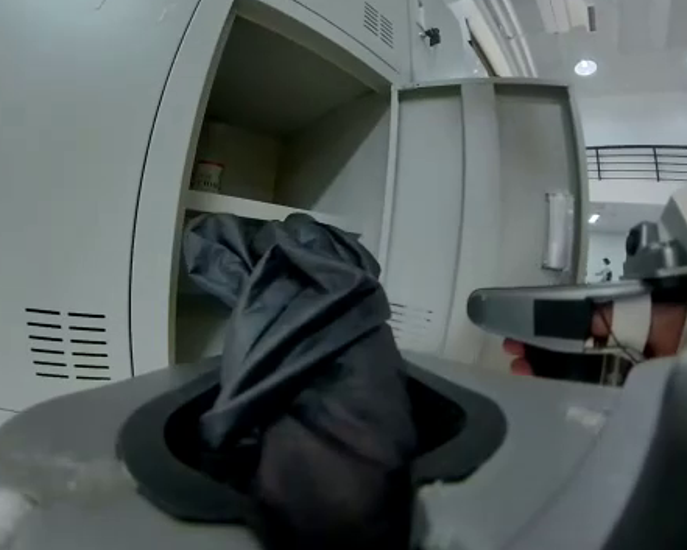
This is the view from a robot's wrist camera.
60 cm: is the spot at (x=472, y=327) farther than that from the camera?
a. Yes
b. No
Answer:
b
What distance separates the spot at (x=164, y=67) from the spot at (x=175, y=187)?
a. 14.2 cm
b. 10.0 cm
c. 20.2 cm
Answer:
b
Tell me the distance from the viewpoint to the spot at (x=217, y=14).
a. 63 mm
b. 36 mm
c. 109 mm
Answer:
c
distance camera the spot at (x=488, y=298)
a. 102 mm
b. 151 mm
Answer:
b
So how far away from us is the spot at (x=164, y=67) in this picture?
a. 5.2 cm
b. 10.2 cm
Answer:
b
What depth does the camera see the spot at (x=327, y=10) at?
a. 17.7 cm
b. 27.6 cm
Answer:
a
